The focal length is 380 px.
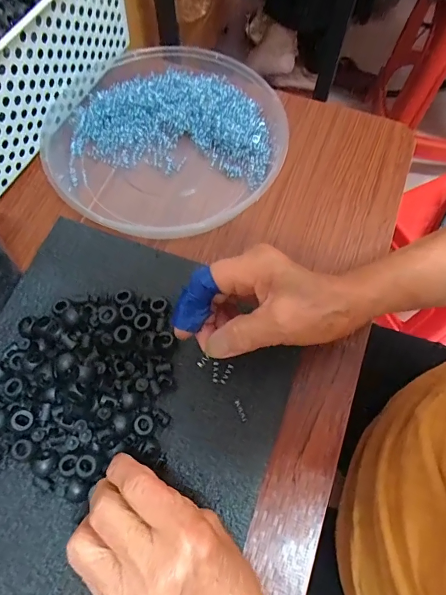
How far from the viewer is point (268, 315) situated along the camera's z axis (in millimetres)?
232

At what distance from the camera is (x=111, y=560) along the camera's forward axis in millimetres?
193

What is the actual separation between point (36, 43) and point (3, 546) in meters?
0.401

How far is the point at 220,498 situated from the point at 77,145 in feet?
1.178

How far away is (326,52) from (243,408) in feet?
4.264

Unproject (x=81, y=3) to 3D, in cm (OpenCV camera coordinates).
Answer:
(-13.6, -28.1, 36.3)

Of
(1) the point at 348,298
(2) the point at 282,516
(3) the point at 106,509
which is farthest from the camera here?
(2) the point at 282,516

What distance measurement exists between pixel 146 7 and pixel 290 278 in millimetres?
869

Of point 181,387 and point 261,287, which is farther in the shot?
point 181,387

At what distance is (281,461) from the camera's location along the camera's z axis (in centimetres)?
29.5

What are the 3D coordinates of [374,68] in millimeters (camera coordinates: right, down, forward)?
(473, -713, 1181)

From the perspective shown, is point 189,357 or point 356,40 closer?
point 189,357

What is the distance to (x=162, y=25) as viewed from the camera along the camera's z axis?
0.839 metres

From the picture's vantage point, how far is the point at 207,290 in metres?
0.247

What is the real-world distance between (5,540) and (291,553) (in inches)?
7.84

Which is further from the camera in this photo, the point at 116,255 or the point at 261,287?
the point at 116,255

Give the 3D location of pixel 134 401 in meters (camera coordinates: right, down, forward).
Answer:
(-0.065, 0.077, 0.281)

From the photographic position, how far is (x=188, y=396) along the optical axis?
0.963 feet

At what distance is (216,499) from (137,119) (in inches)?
14.44

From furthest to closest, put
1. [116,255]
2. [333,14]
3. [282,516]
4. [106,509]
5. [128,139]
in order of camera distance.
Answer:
[333,14]
[128,139]
[116,255]
[282,516]
[106,509]

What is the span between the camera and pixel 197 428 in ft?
0.936

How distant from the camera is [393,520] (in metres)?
0.289

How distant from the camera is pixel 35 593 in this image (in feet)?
0.812
